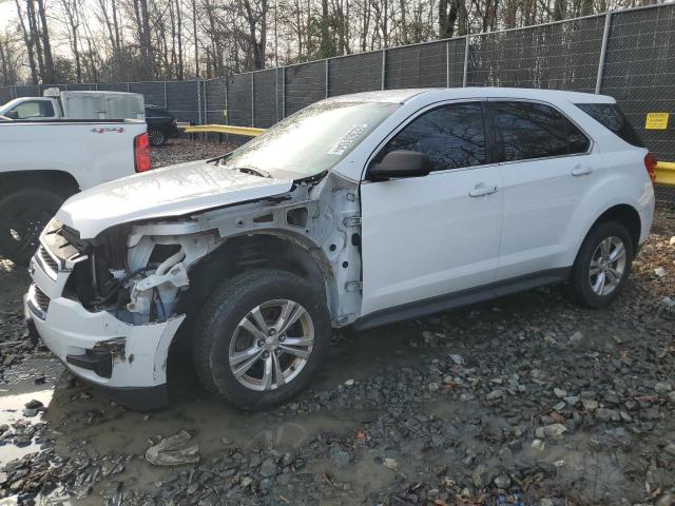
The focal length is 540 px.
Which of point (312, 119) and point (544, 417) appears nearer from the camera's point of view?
point (544, 417)

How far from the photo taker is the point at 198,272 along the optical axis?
3.02 metres

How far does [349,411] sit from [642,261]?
4.25 metres

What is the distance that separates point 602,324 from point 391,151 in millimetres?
2409

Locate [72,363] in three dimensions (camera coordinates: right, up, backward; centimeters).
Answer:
(-140, -58, -283)

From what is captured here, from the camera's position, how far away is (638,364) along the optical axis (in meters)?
3.72

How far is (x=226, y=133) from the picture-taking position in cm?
1886

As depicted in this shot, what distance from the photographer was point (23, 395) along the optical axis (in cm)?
329

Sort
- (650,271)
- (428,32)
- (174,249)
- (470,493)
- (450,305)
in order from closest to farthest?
(470,493)
(174,249)
(450,305)
(650,271)
(428,32)

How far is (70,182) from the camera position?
5.42 metres

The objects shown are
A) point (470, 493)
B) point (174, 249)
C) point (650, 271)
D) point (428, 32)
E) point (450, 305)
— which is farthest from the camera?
point (428, 32)

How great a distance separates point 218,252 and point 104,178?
9.83 feet

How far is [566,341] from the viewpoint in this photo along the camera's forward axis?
4.07 m

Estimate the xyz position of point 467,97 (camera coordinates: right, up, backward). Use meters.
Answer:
(0.91, 1.09, -3.77)

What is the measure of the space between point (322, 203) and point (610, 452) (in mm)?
2048

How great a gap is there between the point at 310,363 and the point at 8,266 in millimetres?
4295

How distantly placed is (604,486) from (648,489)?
20 cm

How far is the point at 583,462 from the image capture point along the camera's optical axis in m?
2.72

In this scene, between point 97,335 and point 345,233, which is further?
point 345,233

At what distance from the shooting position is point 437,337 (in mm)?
4082

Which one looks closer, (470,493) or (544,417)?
(470,493)

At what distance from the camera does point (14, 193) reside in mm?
5238

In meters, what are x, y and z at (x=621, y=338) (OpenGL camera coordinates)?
(2.18, -0.66, -4.12)
